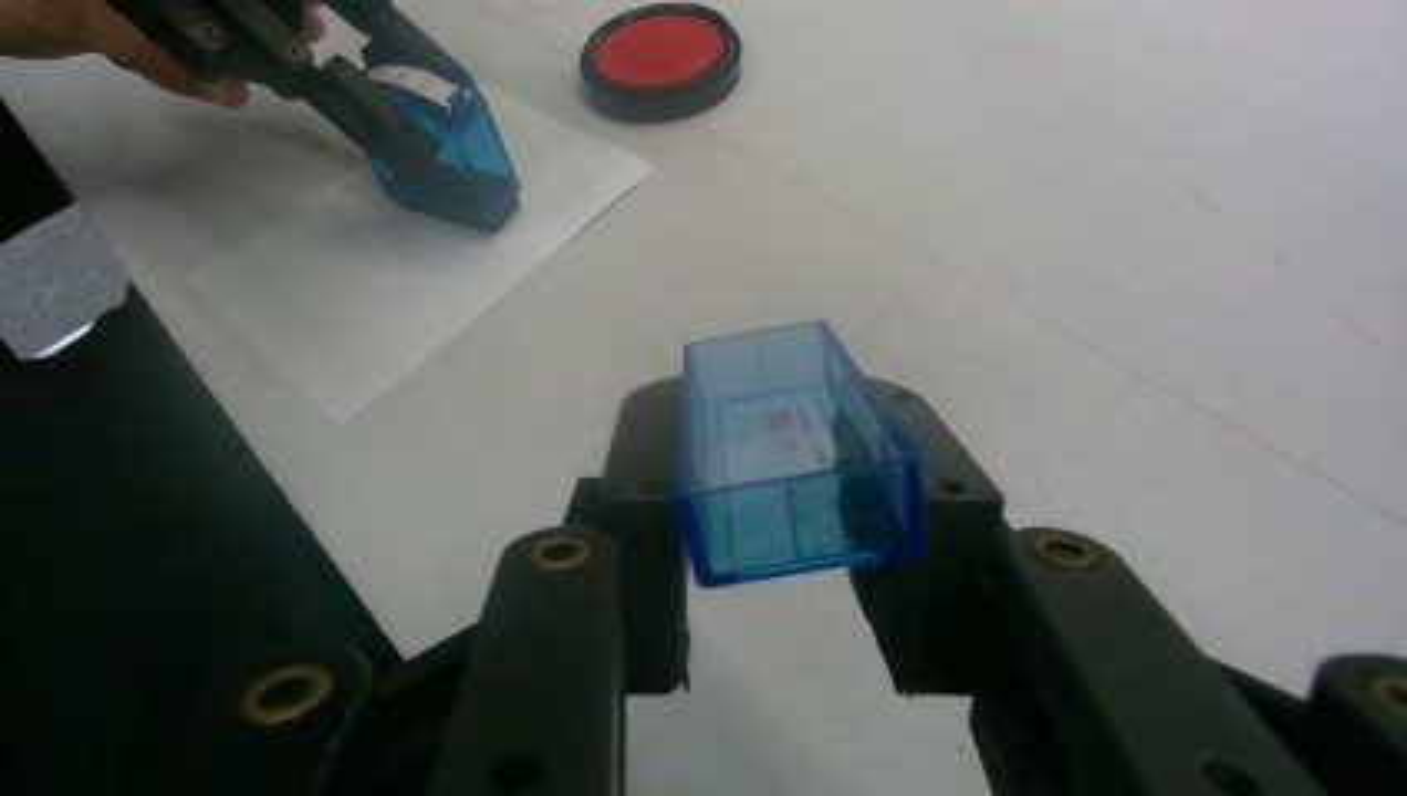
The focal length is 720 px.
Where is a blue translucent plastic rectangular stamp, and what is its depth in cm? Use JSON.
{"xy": [798, 489], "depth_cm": 7.7}
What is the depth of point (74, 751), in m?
0.185
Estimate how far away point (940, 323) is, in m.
0.229
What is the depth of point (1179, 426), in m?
0.202
